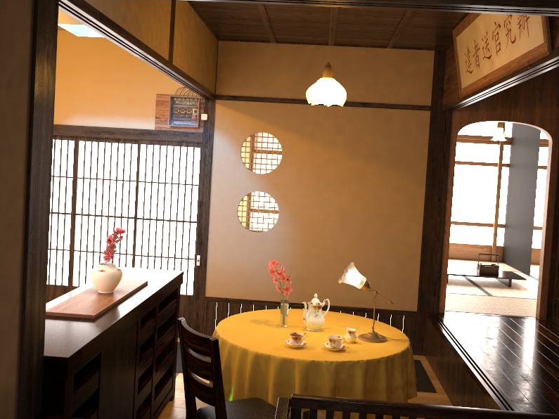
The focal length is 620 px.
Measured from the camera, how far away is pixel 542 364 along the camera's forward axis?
4700mm

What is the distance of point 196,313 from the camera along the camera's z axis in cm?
640

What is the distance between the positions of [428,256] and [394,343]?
2267 millimetres

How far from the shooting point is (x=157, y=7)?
394 cm

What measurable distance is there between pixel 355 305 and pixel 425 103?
2.13 meters

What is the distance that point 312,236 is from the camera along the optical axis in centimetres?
628

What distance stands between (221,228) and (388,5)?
4199mm

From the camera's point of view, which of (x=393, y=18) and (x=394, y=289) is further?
(x=394, y=289)

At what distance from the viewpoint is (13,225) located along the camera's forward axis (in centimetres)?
228

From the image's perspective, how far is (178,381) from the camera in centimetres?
515

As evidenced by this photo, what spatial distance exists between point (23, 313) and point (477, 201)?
524 inches

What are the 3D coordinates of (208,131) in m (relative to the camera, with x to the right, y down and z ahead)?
(-0.72, -0.79, 6.27)

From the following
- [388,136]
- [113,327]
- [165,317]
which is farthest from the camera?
[388,136]

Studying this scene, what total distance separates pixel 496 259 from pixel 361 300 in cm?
492

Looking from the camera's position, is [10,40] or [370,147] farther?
[370,147]

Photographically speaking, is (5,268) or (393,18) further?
(393,18)

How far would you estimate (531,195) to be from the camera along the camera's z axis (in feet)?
29.9

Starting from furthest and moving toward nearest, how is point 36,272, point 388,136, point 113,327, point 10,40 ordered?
point 388,136 → point 113,327 → point 36,272 → point 10,40

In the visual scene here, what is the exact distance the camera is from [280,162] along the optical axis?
625 cm

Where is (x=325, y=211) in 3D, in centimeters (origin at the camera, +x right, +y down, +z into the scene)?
(47, 2, 626)

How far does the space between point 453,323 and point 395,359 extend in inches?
85.6

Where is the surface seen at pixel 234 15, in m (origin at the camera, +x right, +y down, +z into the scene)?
(-0.38, -1.62, 5.18)

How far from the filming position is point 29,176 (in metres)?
2.35
